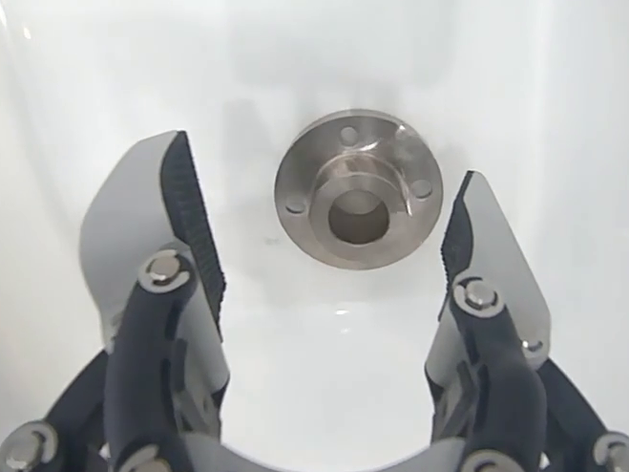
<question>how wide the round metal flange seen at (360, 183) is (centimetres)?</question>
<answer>5.4 centimetres</answer>
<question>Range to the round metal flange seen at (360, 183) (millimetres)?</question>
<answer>141 millimetres</answer>
